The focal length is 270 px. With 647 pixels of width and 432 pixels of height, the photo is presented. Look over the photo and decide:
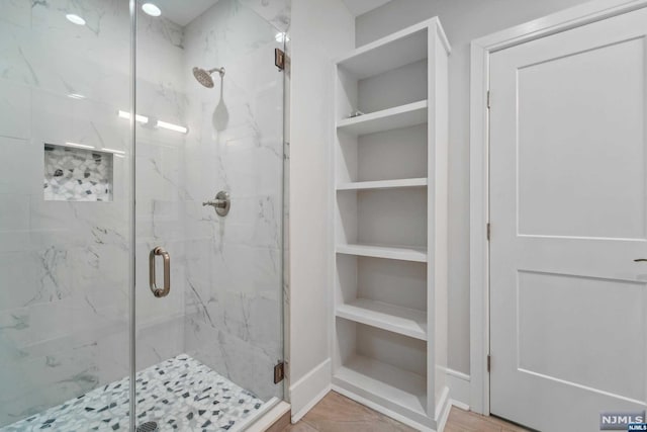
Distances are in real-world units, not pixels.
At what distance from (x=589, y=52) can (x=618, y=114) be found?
331 millimetres

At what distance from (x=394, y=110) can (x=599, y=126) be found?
0.95 meters

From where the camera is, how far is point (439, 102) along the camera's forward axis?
1.48 m

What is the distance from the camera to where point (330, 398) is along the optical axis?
1688 millimetres

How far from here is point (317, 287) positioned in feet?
5.68

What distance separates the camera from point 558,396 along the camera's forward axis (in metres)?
1.37

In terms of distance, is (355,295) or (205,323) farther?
(355,295)

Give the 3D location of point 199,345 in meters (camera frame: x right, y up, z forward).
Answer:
(-0.76, -0.80, 1.69)

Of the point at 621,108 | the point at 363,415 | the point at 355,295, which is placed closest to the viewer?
the point at 621,108

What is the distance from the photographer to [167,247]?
58.1 inches

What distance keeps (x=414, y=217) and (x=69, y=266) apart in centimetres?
203

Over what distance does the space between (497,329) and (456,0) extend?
6.34 feet

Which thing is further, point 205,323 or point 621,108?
point 205,323

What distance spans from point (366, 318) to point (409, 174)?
96 centimetres

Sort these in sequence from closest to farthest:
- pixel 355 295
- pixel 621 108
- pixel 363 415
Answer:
pixel 621 108 → pixel 363 415 → pixel 355 295

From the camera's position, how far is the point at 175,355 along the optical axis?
1.67 meters

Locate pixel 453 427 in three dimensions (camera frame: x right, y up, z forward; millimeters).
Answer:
(690, -1123, 1454)

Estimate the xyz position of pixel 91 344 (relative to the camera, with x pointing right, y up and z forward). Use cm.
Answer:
(-129, -72, 153)

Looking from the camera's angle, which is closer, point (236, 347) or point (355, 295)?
point (236, 347)

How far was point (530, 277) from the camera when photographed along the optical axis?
4.75 ft

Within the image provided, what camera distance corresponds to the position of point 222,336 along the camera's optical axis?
5.44 ft

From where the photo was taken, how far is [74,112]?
1.48 meters

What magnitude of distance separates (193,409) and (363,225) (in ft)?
4.89
